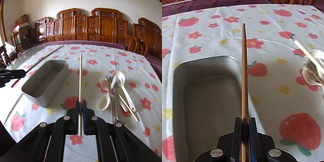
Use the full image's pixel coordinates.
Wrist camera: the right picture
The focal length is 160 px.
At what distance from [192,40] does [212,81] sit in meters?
0.185

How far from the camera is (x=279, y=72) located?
355mm

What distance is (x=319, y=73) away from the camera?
0.330m

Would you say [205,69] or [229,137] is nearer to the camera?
[229,137]

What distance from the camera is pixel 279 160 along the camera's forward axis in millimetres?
72

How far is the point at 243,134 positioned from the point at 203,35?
408 mm

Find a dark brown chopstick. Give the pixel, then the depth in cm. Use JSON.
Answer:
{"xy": [244, 73], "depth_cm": 15.8}

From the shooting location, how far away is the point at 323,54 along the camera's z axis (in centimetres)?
36.0

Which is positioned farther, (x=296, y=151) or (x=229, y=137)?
(x=296, y=151)

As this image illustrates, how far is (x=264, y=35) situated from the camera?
0.464 meters

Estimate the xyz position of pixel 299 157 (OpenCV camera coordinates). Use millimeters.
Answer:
(92, 124, 221)

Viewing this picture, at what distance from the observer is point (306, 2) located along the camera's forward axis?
87.4 cm

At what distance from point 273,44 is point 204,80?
0.224m

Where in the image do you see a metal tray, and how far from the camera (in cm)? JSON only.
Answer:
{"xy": [205, 99], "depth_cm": 29.7}

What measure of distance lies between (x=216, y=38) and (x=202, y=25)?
0.108 meters

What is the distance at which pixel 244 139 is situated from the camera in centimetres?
10.8

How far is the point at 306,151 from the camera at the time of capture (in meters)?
0.228

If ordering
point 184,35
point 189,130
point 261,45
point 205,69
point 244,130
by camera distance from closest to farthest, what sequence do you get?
point 244,130 → point 189,130 → point 205,69 → point 261,45 → point 184,35

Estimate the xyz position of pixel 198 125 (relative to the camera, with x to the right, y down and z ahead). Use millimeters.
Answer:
(-78, 77, 258)
